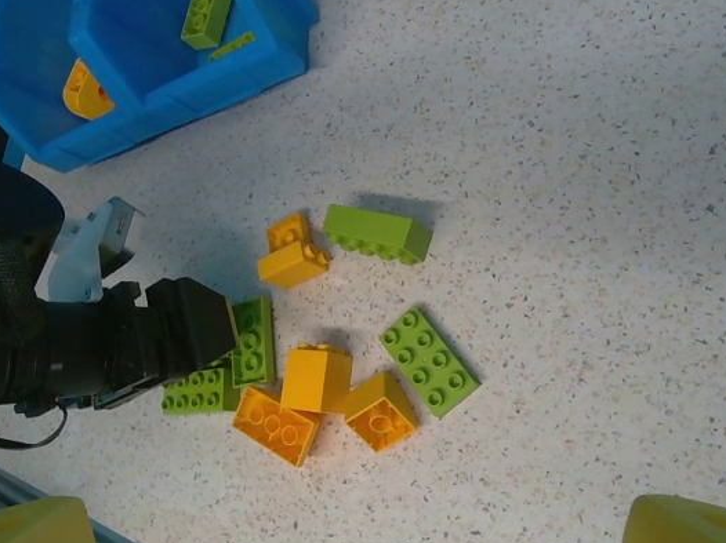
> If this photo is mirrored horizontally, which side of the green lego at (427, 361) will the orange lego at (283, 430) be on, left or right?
right
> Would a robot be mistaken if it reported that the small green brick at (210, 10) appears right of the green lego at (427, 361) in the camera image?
yes
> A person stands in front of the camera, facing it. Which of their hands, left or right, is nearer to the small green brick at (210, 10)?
right
